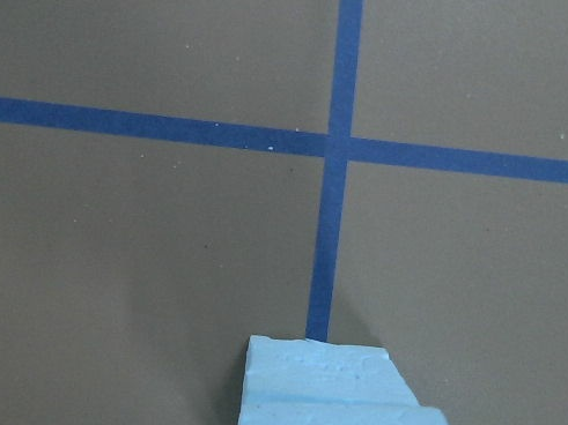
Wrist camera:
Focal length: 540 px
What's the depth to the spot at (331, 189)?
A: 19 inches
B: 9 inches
B
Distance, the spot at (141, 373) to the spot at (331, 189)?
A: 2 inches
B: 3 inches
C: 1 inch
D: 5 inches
D
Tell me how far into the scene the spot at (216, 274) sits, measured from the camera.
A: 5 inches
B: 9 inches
B
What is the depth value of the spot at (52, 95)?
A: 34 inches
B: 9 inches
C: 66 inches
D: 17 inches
B
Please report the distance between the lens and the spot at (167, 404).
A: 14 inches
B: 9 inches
B
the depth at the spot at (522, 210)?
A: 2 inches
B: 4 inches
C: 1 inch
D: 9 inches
D
